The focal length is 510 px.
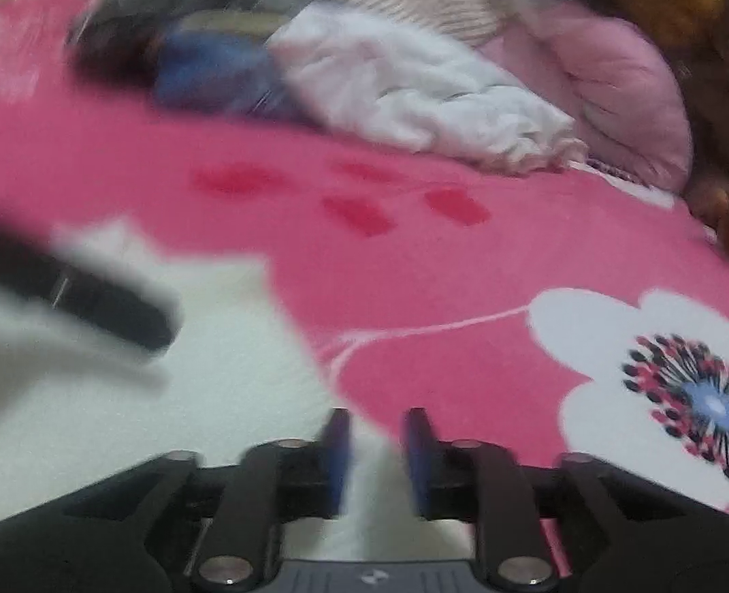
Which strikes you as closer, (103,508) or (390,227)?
(103,508)

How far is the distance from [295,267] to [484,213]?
176mm

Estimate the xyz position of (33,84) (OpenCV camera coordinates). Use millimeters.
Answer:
(-311, -198, 373)

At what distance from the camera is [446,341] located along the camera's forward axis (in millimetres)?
251

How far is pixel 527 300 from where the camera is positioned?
29.9cm

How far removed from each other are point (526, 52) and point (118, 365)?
636mm

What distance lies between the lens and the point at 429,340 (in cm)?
24.7

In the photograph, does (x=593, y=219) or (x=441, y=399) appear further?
(x=593, y=219)

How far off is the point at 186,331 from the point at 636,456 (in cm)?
20.7

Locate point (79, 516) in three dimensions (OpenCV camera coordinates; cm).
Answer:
(-4.3, 3.3, 6.3)

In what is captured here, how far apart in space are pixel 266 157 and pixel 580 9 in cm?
44.6

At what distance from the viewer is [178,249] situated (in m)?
0.246

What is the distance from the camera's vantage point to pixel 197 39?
37.9 cm

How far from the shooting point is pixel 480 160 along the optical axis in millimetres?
443

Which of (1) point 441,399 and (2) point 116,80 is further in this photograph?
(2) point 116,80

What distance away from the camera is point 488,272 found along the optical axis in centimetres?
31.2

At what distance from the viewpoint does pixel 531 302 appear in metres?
0.299

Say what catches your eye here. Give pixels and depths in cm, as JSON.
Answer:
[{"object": "white garment", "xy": [411, 91], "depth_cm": 44.8}]
